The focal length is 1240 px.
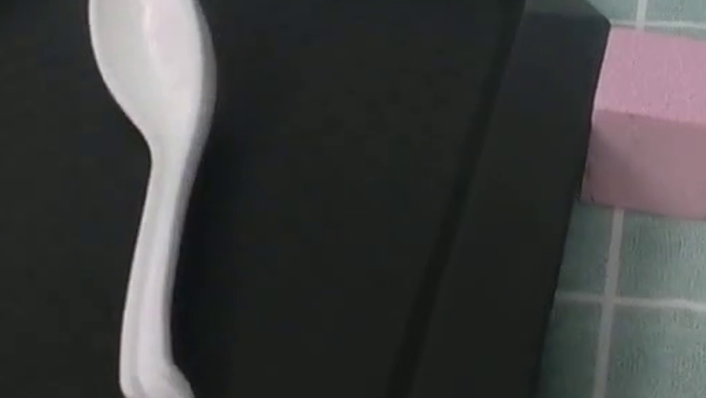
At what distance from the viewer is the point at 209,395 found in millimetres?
286

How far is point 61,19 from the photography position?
0.393 m

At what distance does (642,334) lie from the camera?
11.75 inches

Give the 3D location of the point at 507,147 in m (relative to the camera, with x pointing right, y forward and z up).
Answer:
(0.038, 0.305, 0.013)

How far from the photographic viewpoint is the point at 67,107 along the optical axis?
1.190 ft

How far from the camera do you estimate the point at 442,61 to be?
0.365m

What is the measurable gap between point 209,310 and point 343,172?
56mm

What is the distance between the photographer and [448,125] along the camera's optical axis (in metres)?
0.344

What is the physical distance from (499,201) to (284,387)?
6.6 cm

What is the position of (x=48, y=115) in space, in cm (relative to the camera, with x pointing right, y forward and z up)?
(-8.7, 36.0, 2.4)

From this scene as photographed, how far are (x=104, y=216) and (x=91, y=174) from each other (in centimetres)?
1.7

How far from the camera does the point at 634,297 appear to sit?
0.307 meters

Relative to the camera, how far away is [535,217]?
28.7cm

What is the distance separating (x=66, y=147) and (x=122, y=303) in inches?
2.51

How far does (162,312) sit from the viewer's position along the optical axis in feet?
0.937

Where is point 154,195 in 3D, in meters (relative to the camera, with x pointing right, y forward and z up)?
(-0.049, 0.310, 0.001)

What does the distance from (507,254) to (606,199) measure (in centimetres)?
5.7

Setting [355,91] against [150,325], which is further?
[355,91]
